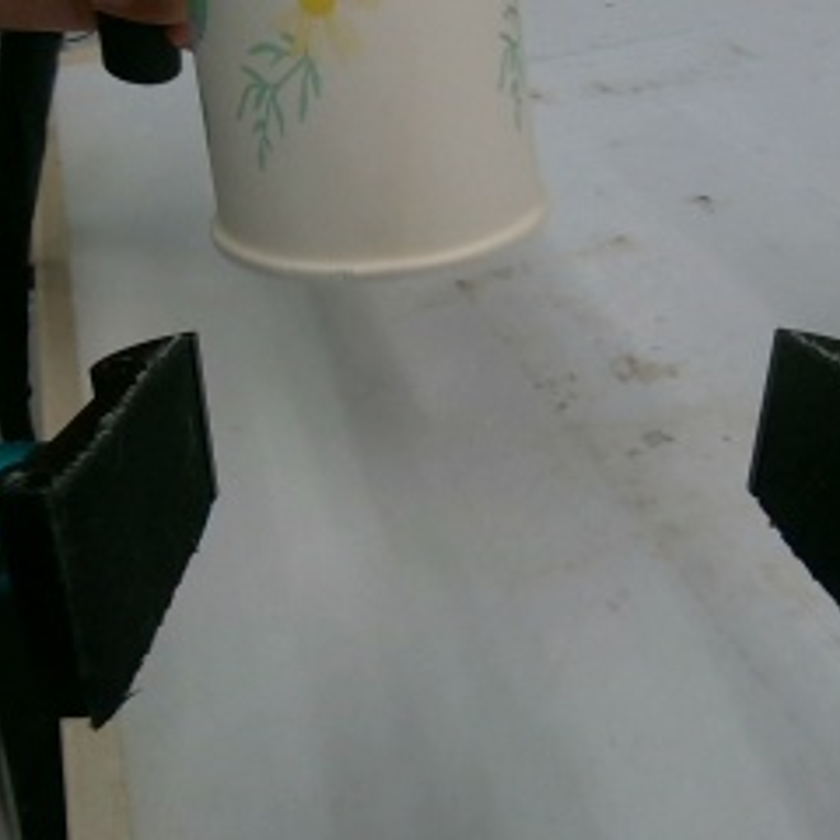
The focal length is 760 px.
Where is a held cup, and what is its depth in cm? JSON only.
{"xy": [376, 134], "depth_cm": 12.6}
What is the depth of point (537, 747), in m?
0.168
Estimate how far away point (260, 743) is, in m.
0.171
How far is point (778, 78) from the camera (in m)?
0.407
